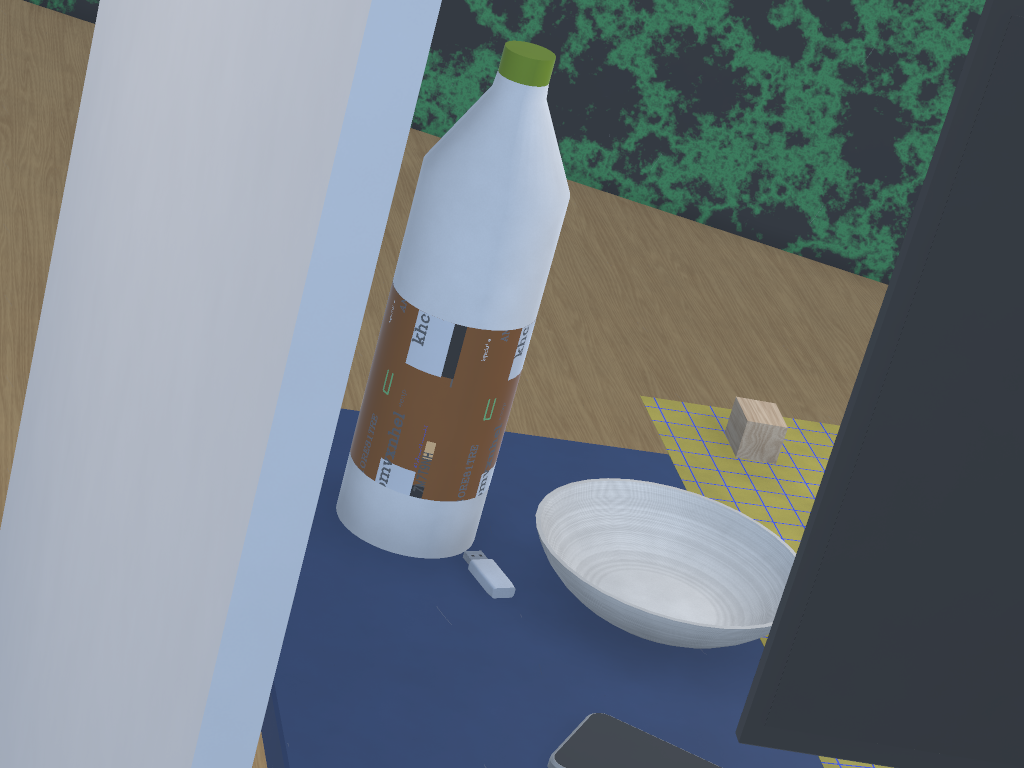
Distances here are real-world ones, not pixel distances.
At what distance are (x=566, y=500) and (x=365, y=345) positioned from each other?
2114 mm

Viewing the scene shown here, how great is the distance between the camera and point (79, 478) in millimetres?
1241

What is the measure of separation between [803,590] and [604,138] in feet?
11.280

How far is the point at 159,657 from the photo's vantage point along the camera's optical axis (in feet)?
2.984

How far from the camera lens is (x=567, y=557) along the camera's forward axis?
150.0 cm

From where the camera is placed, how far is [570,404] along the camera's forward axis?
11.844ft

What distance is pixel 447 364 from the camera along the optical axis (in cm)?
142.7

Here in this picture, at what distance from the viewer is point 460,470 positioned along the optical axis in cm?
146.1

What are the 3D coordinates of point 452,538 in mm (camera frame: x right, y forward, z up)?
(-36, 1486, -93)

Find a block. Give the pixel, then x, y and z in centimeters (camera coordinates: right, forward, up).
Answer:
(756,430), at (17.1, 171.9, -3.3)

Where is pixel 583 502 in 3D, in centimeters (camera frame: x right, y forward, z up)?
(4.5, 153.3, -7.4)

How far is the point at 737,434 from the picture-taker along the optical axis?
1.731 metres

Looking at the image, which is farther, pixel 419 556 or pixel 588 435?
pixel 588 435

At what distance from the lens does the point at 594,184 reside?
4.495 metres

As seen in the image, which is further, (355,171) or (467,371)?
(467,371)

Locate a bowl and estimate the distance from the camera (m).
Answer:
(665, 561), 1.542 m

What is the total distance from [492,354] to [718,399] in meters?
2.357

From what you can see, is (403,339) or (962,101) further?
(403,339)

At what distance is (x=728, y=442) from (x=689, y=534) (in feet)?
0.674
